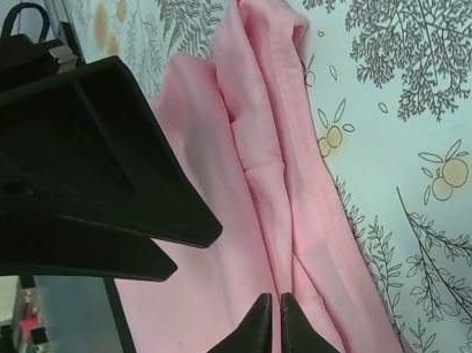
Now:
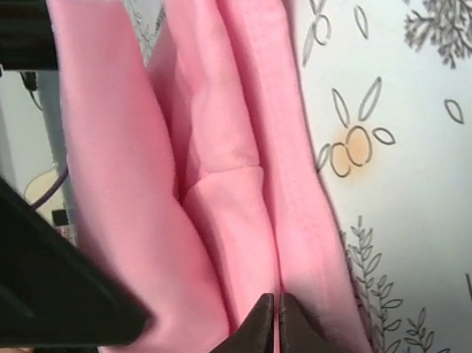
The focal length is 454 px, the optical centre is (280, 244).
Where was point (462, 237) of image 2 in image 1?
[392, 168]
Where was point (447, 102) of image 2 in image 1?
[379, 104]
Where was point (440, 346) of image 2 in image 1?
[387, 233]
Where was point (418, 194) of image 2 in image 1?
[368, 154]
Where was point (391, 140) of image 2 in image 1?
[353, 129]
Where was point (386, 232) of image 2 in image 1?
[352, 181]
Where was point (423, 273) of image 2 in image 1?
[374, 195]
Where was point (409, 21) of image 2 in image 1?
[358, 69]
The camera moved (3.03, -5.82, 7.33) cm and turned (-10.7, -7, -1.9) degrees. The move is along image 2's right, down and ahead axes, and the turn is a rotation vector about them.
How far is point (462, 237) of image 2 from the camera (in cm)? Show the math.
In image 1: (392, 168)
Lens distortion: small
Corrected for the turn = (392, 168) rotated by (10.7, 7, 1.9) degrees = (465, 77)
Parallax in y = 77 − 237 = -160 px
Pixels from centre = 77 − 244 = -167 px
Depth = (focal length × move down − pixels from centre × move ahead) / parallax = (454 × (-5.82) − (-167) × 7.33) / (-160) = (-2642.28 − (-1224.11)) / (-160) = -1418.17 / (-160) = 8.9 cm
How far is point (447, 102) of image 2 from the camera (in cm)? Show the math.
In image 1: (379, 104)
Lens distortion: small
Corrected for the turn = (379, 104) rotated by (10.7, 7, 1.9) degrees = (457, 1)
Parallax in y = 1 − 102 = -101 px
Pixels from centre = 1 − 244 = -243 px
Depth = (focal length × move down − pixels from centre × move ahead) / parallax = (454 × (-5.82) − (-243) × 7.33) / (-101) = (-2642.28 − (-1781.19)) / (-101) = -861.09 / (-101) = 8.5 cm
